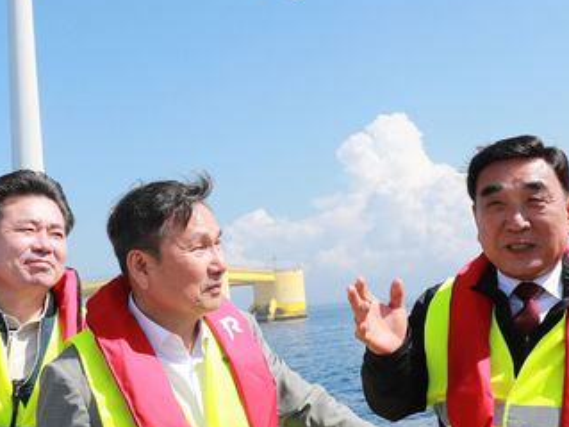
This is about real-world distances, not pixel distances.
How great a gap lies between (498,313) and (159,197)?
55.1 inches

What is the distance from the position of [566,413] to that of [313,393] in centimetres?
116

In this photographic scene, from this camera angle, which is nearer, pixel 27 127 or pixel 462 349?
pixel 462 349

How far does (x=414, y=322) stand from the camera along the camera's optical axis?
319 cm

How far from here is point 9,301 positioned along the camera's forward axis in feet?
11.6

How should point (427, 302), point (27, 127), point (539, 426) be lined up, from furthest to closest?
point (27, 127) > point (427, 302) > point (539, 426)

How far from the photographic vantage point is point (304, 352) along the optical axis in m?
57.5

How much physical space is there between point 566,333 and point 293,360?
165ft

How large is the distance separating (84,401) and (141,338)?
30 cm

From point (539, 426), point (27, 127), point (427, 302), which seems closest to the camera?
point (539, 426)

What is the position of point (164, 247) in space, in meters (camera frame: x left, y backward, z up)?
(0.43, -2.80, -0.12)

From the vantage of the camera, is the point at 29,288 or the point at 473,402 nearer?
the point at 473,402

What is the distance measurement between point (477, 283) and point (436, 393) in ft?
1.58

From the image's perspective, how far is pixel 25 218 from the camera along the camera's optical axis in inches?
136

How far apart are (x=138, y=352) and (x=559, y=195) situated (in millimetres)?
1713

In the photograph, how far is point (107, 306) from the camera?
2.88 metres

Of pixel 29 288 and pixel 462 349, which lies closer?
pixel 462 349

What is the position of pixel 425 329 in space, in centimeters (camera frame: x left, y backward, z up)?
(-59, -301, -48)

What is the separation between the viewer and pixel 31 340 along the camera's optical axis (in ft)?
11.6

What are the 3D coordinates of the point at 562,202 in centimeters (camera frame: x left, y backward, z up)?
(-113, -284, 4)

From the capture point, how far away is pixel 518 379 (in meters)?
2.69

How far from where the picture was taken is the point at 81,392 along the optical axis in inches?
105

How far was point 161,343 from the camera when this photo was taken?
2887 millimetres
